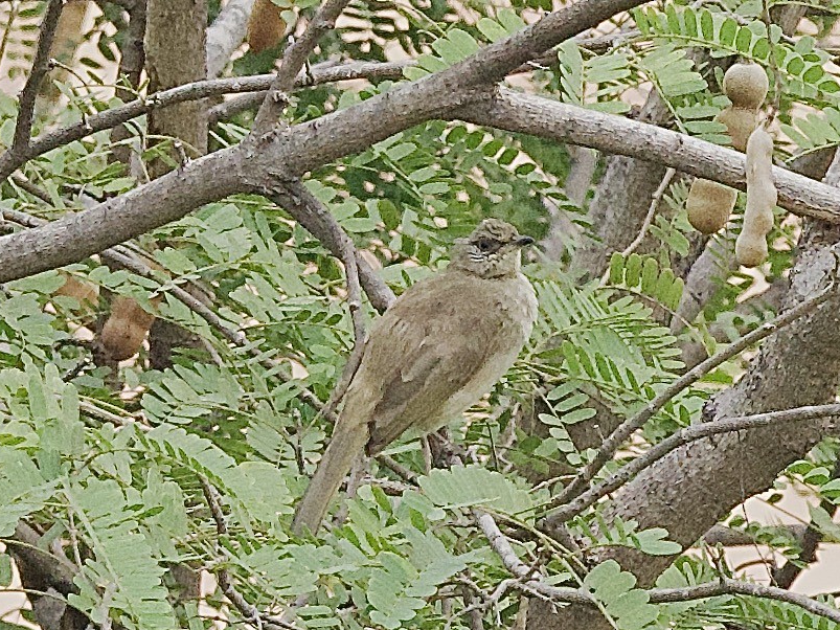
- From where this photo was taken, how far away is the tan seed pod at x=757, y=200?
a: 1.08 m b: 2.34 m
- a
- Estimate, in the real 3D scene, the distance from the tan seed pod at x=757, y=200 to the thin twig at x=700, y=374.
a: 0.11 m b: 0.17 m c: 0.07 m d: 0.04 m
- a
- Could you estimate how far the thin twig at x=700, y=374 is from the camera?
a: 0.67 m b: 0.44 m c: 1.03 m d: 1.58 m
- c
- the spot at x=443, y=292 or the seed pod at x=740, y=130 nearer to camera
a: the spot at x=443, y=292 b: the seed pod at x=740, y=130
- b
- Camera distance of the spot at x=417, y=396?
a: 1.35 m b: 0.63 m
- a
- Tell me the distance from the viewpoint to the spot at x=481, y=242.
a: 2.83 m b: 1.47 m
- b
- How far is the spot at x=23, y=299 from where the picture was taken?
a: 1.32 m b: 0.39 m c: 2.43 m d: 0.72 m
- a
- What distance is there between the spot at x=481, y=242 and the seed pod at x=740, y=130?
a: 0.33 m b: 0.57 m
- a
